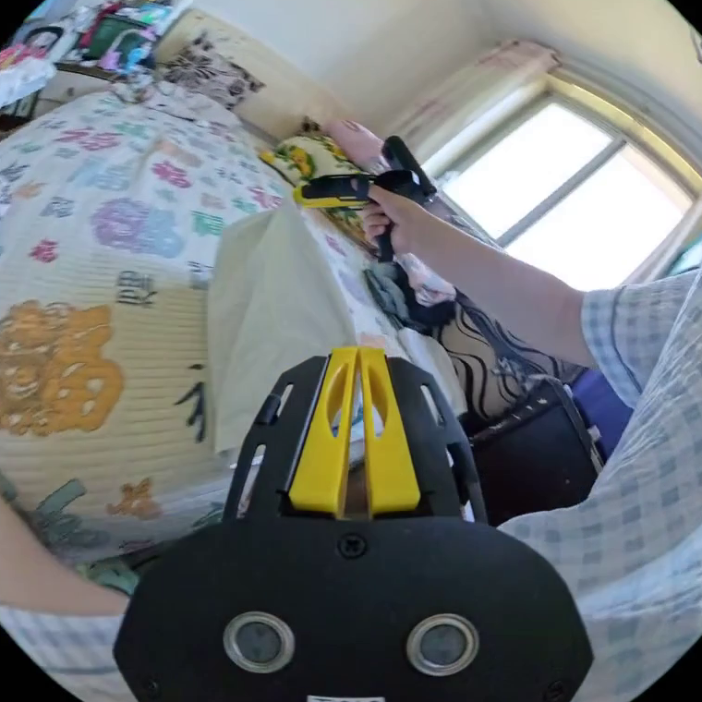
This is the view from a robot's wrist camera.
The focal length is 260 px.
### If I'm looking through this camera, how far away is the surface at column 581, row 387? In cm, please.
~77.0 centimeters.

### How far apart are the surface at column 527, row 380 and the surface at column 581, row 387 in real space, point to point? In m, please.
~0.412 meters.

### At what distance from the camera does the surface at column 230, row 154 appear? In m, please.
~1.071 meters.

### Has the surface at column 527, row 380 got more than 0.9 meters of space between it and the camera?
Yes.

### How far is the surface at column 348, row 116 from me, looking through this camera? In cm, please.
~205.8 centimeters.

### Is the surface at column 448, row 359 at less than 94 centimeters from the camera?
No.

